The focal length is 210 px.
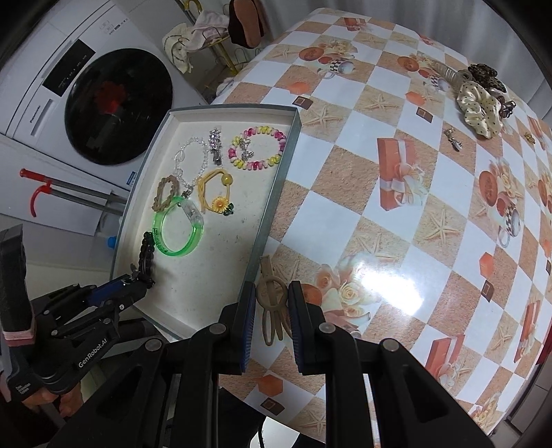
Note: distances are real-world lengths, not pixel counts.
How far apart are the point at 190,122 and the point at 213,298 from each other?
27.2 cm

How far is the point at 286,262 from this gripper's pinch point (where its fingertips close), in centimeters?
9.8

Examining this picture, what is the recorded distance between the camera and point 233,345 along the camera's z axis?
0.243ft

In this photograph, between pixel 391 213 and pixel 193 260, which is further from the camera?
pixel 193 260

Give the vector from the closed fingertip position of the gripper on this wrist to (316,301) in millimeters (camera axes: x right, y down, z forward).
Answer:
(47, 33, 81)

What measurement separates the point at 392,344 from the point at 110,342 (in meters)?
0.173

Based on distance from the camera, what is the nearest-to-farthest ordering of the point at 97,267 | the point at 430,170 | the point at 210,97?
the point at 430,170
the point at 97,267
the point at 210,97

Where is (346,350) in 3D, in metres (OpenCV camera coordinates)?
(0.027, 0.042, 0.065)

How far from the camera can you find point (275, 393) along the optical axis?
20.1 cm

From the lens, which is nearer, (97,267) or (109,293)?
(109,293)

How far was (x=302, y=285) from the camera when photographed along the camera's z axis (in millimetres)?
217

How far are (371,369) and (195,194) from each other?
26.1 centimetres

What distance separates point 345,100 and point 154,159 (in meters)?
0.296

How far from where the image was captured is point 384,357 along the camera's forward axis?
0.198 feet

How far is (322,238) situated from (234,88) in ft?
0.922

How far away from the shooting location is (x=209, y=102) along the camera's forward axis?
3.425 ft

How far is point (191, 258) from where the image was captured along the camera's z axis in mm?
250

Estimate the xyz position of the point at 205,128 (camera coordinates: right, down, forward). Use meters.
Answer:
(-0.098, -0.162, 0.280)

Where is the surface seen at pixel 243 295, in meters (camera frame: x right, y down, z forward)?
(-0.014, 0.032, 0.107)

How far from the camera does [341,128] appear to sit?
0.233 meters

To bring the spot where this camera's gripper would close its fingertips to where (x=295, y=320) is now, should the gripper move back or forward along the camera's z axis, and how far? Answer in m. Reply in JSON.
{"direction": "back", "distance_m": 0.038}

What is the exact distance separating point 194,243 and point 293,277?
12.3 centimetres

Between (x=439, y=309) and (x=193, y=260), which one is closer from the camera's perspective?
(x=439, y=309)

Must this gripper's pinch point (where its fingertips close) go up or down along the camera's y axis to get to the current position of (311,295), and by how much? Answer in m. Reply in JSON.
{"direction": "down", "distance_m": 0.027}

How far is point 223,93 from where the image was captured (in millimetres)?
295

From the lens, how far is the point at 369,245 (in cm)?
20.5

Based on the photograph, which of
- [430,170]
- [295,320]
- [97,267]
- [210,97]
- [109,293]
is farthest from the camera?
[210,97]
